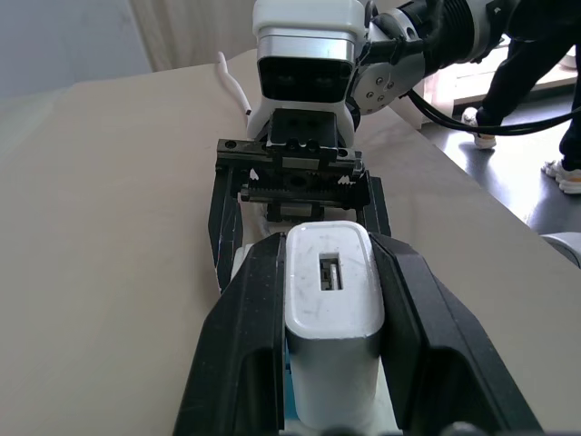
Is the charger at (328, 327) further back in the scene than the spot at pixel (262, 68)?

no

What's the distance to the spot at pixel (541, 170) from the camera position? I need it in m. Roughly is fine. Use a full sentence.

The spot at pixel (541, 170) has a depth from the camera of 1.23 m.

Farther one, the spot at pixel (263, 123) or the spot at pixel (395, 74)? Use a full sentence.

Comparing the spot at pixel (395, 74) and the spot at pixel (263, 123), the more distant object is the spot at pixel (395, 74).

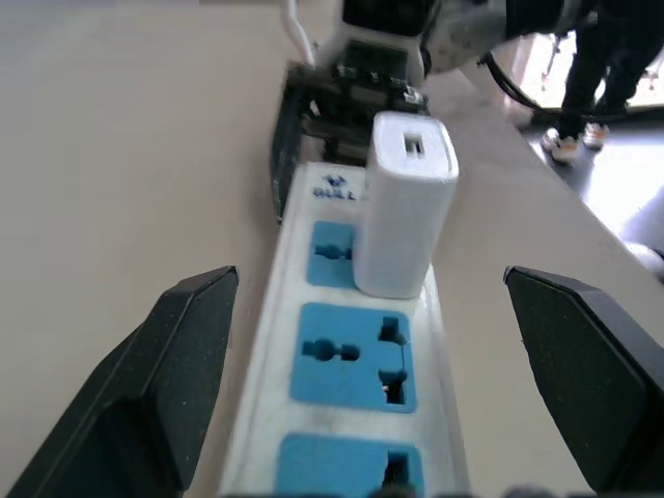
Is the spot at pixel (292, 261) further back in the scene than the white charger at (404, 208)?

yes

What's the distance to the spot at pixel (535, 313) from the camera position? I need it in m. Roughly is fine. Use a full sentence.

The spot at pixel (535, 313) has a depth from the camera of 0.09 m.

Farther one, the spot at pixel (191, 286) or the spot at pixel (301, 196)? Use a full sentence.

Comparing the spot at pixel (301, 196) and the spot at pixel (191, 286), the more distant object is the spot at pixel (301, 196).

